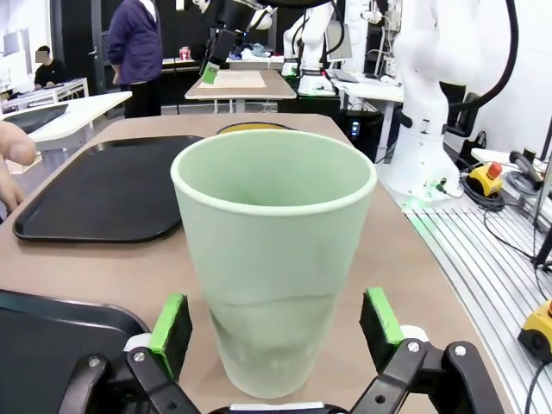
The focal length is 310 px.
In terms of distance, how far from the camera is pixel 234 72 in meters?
2.287

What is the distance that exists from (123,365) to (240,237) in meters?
0.061

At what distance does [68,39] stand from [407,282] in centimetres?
533.0

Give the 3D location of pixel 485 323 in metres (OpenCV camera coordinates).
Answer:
(0.332, 0.176, 0.394)

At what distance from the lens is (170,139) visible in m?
0.596

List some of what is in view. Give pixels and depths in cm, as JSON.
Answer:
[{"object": "tumbler", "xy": [273, 260], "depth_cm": 10.5}]

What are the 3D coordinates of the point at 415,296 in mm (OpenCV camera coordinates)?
(135, 81, 274)

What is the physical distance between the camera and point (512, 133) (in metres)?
2.069

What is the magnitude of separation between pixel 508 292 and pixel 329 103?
143.2cm

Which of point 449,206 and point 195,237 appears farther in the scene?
point 449,206

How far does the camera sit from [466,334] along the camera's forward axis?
23.0 centimetres

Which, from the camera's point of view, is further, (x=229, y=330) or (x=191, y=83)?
(x=191, y=83)

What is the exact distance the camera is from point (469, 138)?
259.9 cm

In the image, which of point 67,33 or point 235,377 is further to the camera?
point 67,33

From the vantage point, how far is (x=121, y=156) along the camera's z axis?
533 millimetres

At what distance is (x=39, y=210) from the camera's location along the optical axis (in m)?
0.371

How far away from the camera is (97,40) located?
3.677m

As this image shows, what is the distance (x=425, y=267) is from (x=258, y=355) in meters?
0.235
